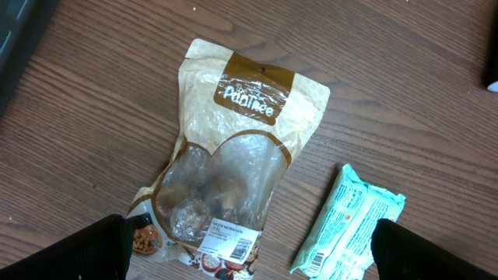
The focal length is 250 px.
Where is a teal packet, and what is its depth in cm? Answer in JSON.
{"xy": [334, 257], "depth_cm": 26.3}
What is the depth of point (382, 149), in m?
0.285
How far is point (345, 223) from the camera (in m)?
0.258
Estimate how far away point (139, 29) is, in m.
0.262
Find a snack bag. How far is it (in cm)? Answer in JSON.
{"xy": [253, 105], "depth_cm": 25.3}
